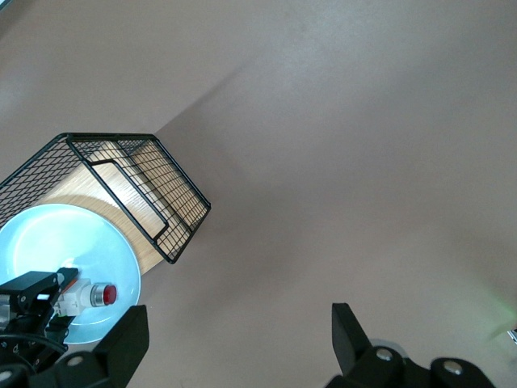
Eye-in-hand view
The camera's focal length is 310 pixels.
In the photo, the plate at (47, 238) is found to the left of the gripper.
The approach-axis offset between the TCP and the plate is 8.7 inches.
